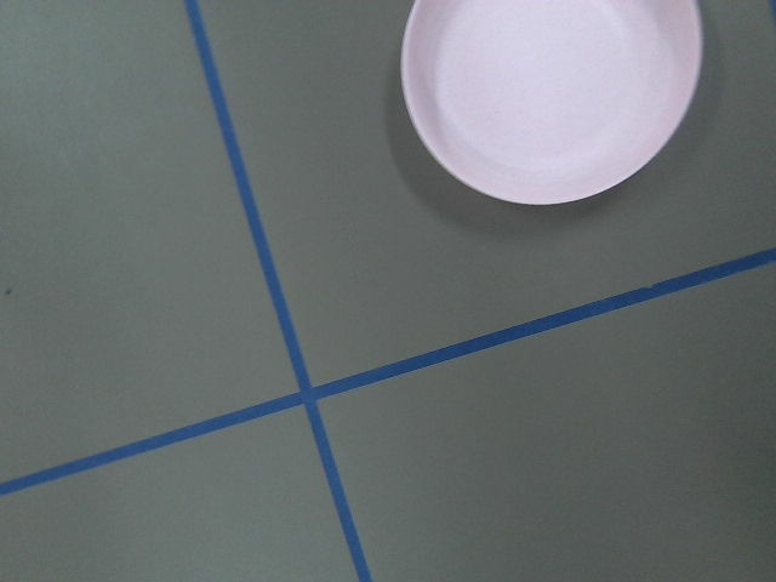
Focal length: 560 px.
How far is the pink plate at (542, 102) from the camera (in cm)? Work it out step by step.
Real size ≈ 19.8 cm
Edge pixels: (406, 101), (689, 101)
Apparent size = 689 - 406 = 283 px
Depth = focal length * real size / apparent size = 560 * 19.8 / 283 = 39.2 cm
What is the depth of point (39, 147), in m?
0.47
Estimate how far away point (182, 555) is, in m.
0.47
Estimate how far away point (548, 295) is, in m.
0.43
